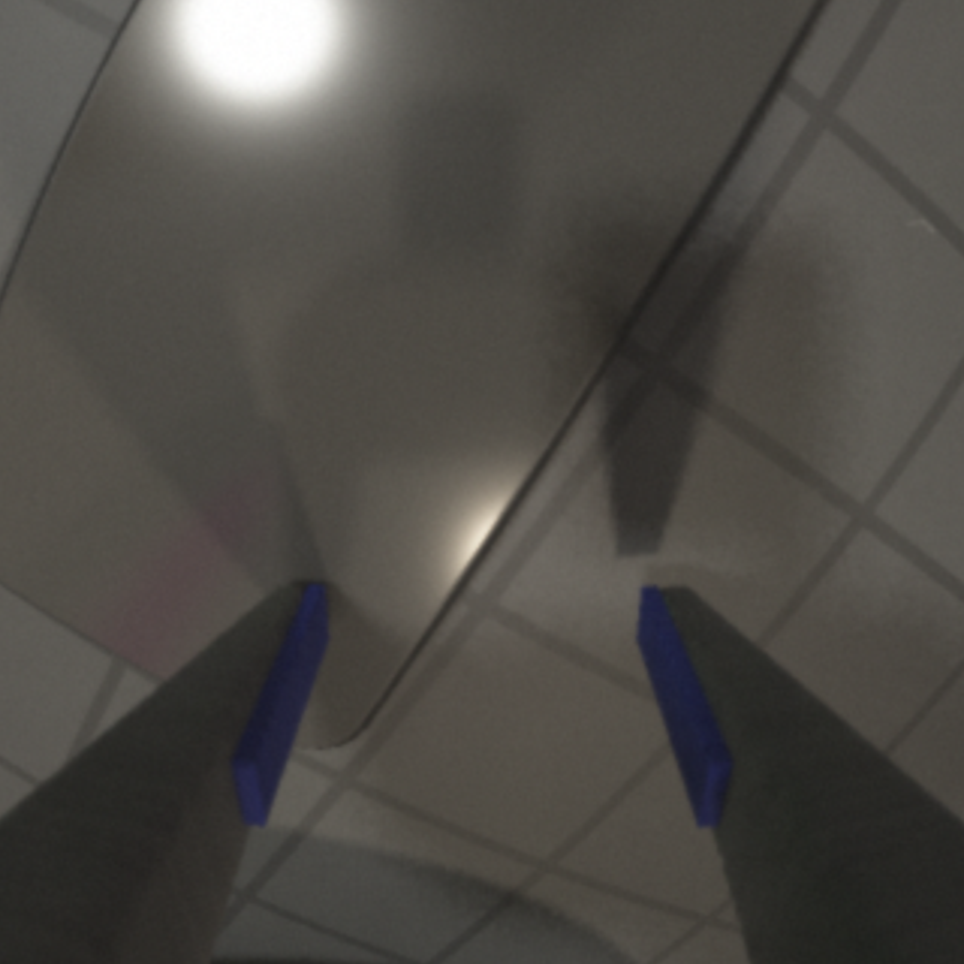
Is the separation between the phone near (x=390, y=167) and the tool tip below 70 millimeters?
=> Yep
Is the gripper pointing at the point at (x=664, y=462) tightly enough, meaning within 40 millimeters?
=> Yep
Left or right: which way must the jaws travel to line up with the point at (x=570, y=875)?
=> Right, judging by the image.
how far do the fingers have to go forward to get to the point at (x=570, y=875)
=> About 13 millimeters.
Measured only along the gripper's pointing direction, how far away from the fingertips is the point at (x=664, y=462)?
=> Roughly 11 millimeters ahead of the tips.
